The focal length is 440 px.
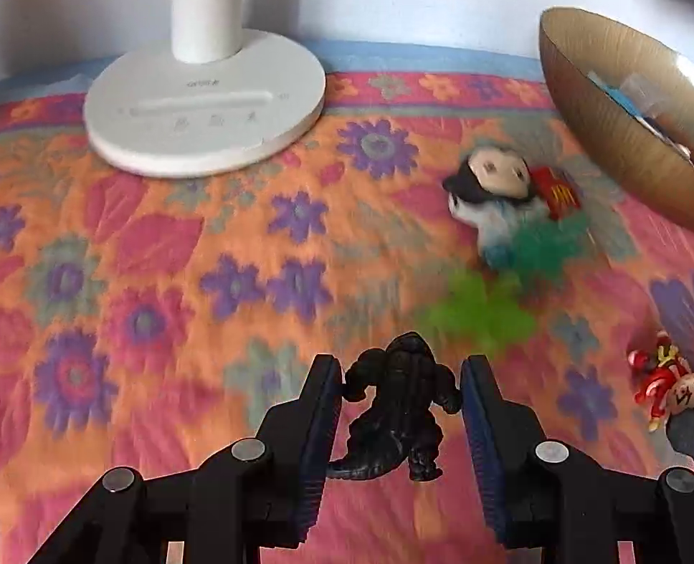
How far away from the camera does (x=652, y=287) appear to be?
0.209m

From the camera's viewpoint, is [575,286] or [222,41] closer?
[575,286]

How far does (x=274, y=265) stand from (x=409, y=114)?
0.148 m

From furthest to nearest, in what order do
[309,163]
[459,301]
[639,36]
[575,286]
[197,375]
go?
1. [639,36]
2. [309,163]
3. [575,286]
4. [459,301]
5. [197,375]

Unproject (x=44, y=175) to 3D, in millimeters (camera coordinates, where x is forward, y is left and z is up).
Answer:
(200, 172, 55)

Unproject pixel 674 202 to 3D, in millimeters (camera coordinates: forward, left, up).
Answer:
(197, -185, 43)

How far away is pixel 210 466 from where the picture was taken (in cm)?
7.6

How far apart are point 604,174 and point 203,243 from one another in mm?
262

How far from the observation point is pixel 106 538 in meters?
0.056

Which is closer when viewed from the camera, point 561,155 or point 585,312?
point 585,312

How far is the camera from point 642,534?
0.190 feet

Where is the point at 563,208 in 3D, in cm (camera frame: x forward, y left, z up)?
(22.4, -12.2, 4.1)

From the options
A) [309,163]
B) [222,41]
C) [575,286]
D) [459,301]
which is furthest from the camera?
[222,41]

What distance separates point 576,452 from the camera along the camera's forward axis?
7.2 centimetres

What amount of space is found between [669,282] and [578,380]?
0.109 meters

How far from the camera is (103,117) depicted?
0.706 feet

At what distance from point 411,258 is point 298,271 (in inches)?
2.07

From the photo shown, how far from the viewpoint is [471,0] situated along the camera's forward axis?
1.091ft

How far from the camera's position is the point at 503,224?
0.636ft

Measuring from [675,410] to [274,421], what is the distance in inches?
5.92

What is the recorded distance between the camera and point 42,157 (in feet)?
0.681

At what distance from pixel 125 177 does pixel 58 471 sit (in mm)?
149

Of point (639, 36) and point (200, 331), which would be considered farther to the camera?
point (639, 36)
